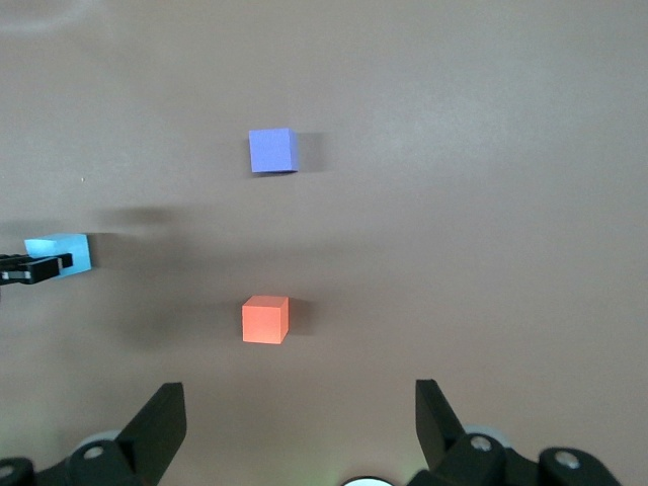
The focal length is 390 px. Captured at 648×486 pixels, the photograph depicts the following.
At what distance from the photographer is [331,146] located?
2.030ft

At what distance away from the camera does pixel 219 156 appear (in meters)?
0.643

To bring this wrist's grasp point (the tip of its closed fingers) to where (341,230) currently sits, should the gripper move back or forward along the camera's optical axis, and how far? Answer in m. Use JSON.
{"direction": "forward", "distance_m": 0.475}

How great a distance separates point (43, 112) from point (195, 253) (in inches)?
14.02

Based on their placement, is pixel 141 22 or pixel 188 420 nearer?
pixel 141 22

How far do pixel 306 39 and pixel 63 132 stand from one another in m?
0.444

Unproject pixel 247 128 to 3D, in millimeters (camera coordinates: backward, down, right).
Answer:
(-630, -188, -127)

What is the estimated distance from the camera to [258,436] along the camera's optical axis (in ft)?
2.361

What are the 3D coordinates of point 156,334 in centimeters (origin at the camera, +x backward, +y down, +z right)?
(-71.0, 16.4, -31.0)

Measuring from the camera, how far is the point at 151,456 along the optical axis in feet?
0.402

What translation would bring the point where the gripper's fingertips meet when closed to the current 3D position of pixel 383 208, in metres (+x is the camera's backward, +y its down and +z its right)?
(-0.461, -0.118, 0.101)

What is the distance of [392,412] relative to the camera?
67.9 centimetres

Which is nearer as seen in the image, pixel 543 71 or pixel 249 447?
pixel 543 71

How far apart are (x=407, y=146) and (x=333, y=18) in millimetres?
222

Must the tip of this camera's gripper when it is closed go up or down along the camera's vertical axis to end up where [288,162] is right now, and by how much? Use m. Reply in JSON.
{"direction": "up", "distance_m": 0.180}

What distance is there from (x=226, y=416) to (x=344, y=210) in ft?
1.443

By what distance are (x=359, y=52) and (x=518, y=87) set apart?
0.241 metres

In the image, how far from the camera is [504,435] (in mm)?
662

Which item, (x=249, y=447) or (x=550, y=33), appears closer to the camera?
(x=550, y=33)

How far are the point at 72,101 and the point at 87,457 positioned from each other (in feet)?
2.394

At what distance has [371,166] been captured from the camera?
2.023ft

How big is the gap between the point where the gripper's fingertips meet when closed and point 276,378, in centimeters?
56.6

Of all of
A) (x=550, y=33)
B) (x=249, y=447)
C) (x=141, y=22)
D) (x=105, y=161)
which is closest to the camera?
(x=550, y=33)

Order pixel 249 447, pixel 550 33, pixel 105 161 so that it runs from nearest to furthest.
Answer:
pixel 550 33 < pixel 105 161 < pixel 249 447

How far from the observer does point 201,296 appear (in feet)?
2.254

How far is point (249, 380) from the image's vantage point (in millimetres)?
702

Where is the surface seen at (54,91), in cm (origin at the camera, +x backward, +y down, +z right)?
(-65.8, -25.9, -46.2)
